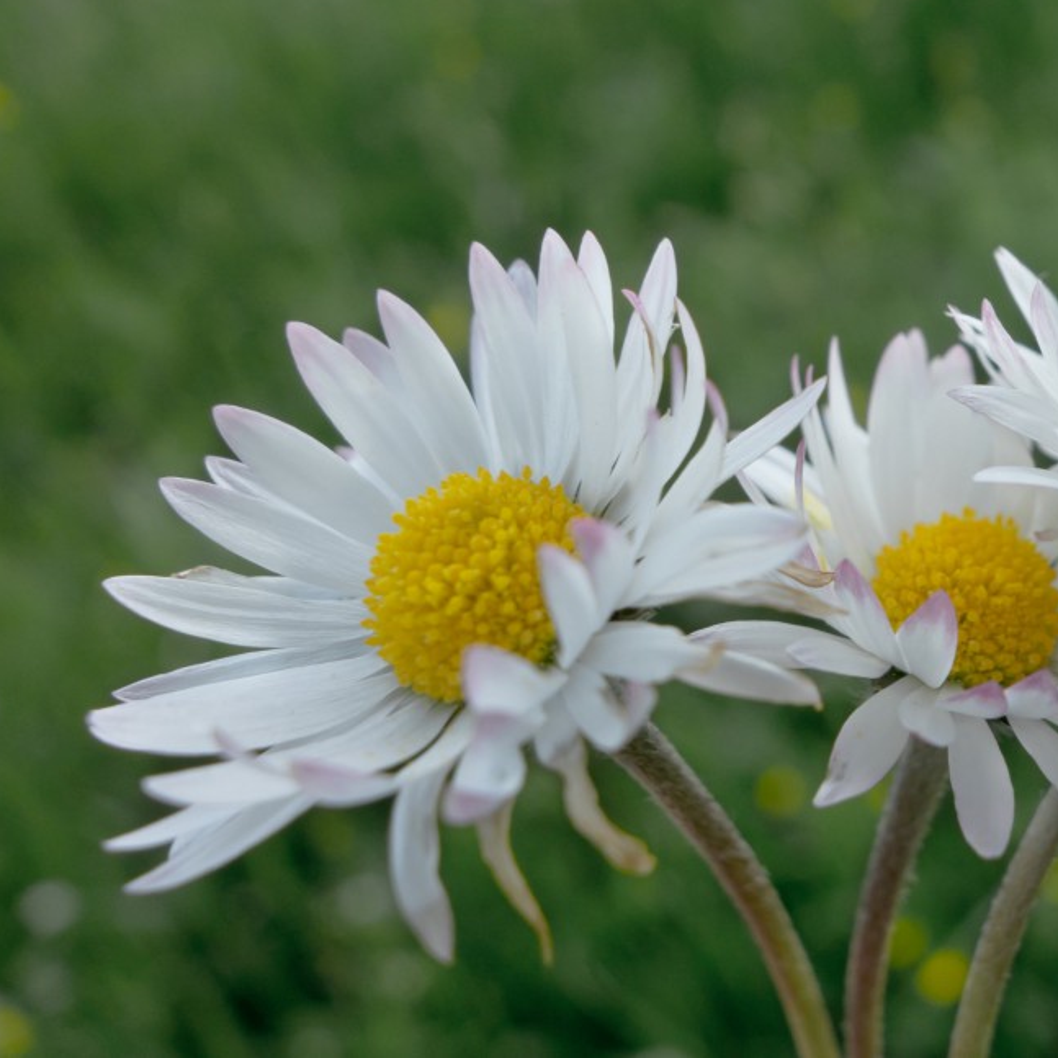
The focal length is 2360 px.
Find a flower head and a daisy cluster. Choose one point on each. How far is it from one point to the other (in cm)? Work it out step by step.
Flower head: pixel (455, 576), depth ≈ 7.4 cm
Daisy cluster: pixel (842, 538), depth ≈ 8.1 cm
Offset in the image plane ≈ 1.2 cm
Depth offset = 8.1 - 7.4 = 0.7 cm
Distance = √(offset in the image plane² + depth offset²) = √(1.2² + 0.7²) = 1.4 cm
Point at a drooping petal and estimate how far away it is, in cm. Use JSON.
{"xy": [980, 787], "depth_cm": 7.3}
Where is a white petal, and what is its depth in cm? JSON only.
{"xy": [249, 712], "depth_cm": 7.3}
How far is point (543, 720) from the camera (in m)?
0.067
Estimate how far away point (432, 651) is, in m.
0.074
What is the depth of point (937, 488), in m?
0.082
